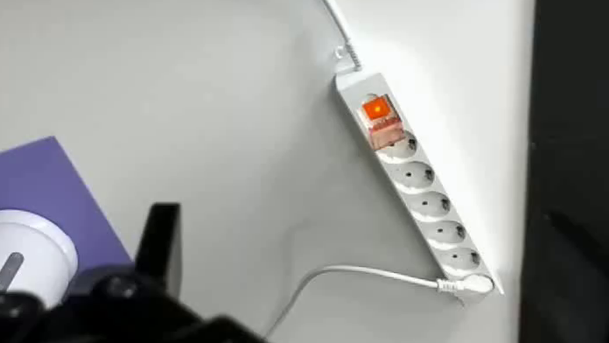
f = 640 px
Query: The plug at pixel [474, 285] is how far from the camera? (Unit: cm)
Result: approx. 75.0 cm
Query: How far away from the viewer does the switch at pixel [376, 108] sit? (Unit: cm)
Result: approx. 63.2 cm
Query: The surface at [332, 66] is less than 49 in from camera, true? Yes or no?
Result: yes
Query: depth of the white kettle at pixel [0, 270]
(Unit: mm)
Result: approx. 680 mm
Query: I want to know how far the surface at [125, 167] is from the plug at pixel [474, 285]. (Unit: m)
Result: approx. 0.416 m
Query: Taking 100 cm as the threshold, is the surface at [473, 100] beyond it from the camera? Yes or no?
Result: no
